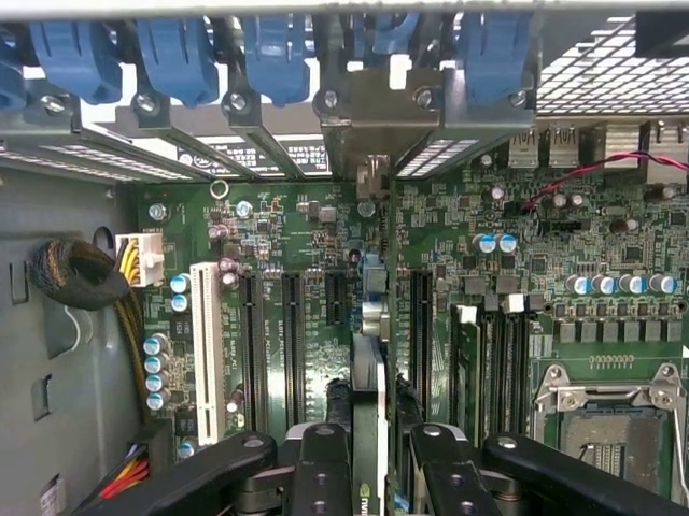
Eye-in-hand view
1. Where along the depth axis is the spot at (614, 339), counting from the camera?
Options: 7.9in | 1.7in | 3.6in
7.9in
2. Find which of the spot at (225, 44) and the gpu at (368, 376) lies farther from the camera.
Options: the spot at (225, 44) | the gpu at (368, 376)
the gpu at (368, 376)
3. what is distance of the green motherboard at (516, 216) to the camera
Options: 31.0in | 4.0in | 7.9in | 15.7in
7.9in
